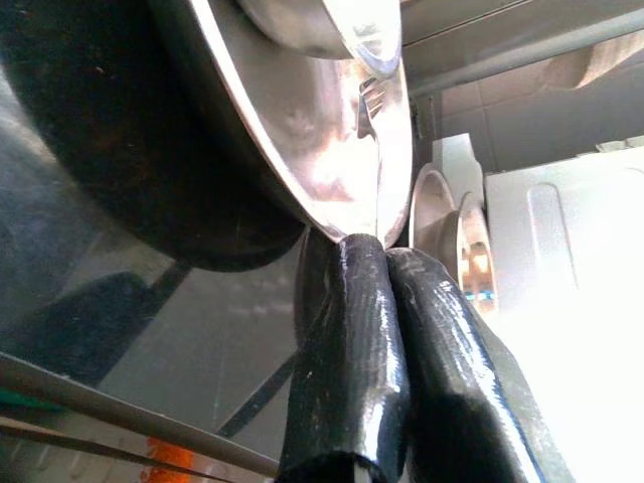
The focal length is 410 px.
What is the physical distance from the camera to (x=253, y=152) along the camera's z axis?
0.353ft

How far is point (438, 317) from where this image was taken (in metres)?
0.064

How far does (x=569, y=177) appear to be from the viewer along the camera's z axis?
1.563ft

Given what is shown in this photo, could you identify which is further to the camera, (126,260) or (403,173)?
(403,173)

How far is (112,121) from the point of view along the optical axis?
4.07 inches

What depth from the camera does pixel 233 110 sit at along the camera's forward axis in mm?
96

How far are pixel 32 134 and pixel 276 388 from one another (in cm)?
11.1

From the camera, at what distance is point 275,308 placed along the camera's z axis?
156mm

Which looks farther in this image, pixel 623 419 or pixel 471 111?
pixel 471 111

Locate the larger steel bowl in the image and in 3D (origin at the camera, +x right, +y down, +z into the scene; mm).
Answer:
(301, 130), at (-10, -51, 187)

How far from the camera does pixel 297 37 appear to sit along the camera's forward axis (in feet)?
0.443

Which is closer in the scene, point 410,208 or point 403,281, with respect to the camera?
point 403,281

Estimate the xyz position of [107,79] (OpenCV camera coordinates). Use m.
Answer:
(-0.056, -0.041, 0.104)

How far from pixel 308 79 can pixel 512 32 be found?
192 mm

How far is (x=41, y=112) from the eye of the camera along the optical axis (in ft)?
0.291

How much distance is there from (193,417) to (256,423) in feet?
0.098

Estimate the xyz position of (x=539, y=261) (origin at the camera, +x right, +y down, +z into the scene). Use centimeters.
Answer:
(24.2, 2.5, 44.2)
